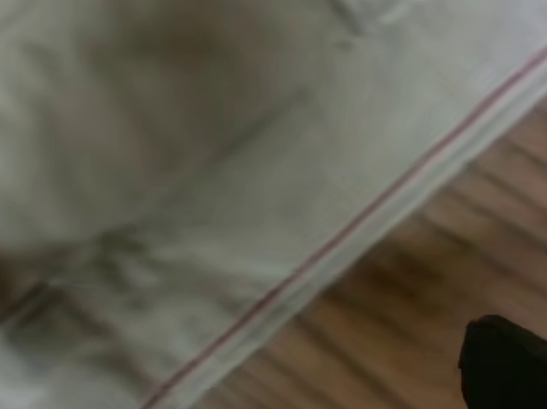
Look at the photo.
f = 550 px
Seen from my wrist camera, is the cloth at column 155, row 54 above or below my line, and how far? Up 1.6 in
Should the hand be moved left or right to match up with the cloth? Left
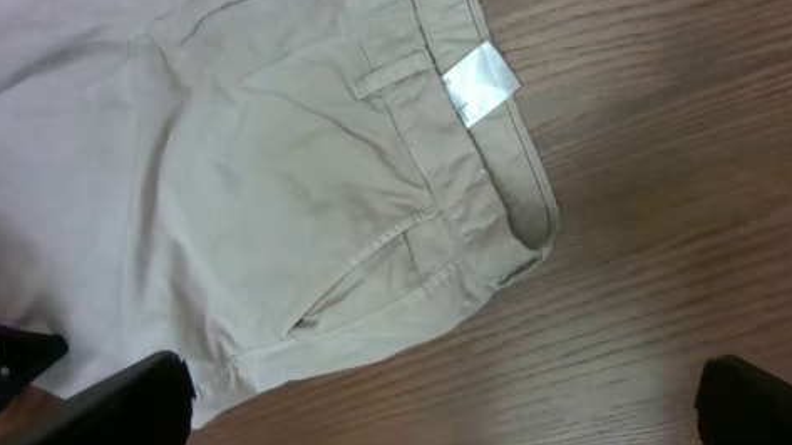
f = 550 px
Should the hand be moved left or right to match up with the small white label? Right
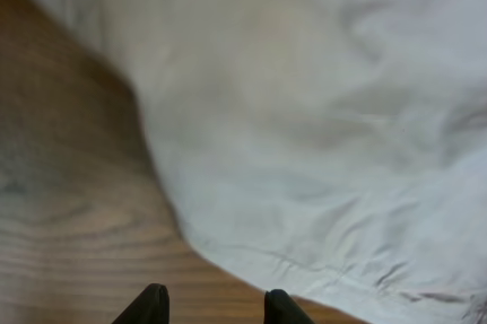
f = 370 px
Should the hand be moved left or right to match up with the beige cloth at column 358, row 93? Right
